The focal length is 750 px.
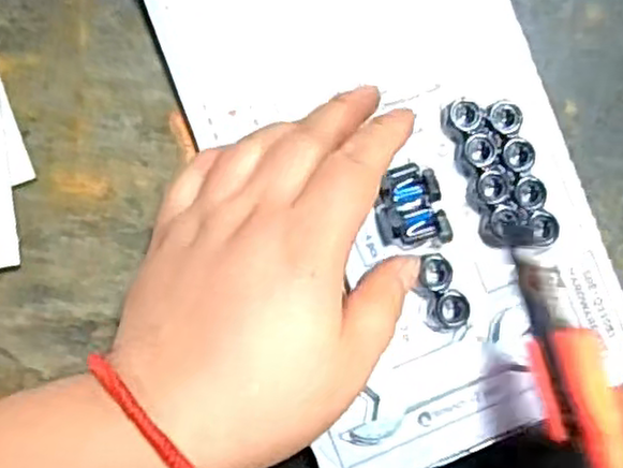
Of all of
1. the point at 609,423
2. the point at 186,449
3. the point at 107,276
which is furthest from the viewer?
the point at 107,276

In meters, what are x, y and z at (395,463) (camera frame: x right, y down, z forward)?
(0.035, 0.095, 0.309)

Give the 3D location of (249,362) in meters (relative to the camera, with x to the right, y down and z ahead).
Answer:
(-0.019, 0.040, 0.234)

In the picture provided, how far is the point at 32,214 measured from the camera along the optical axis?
0.31m

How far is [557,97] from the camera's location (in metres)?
0.33

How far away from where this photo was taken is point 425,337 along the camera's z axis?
31.5cm

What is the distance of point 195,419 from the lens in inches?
9.03

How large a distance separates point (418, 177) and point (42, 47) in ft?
0.54

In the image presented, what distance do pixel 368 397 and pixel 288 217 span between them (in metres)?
0.10

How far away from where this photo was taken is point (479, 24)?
1.080 ft

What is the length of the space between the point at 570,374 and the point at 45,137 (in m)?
0.23

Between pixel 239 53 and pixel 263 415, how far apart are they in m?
0.16

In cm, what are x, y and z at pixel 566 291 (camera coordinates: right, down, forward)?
(11.1, 2.5, 32.1)

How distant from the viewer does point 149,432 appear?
225 mm

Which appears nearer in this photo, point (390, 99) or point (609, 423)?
point (609, 423)

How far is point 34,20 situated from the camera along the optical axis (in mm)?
315

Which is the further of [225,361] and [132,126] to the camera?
[132,126]

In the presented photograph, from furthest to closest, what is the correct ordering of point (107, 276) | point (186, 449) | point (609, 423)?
point (107, 276) → point (609, 423) → point (186, 449)

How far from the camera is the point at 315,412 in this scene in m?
0.25

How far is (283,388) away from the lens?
235 millimetres

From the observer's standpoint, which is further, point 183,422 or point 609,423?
point 609,423

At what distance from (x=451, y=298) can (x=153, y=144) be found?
141mm

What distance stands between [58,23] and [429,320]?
0.20m
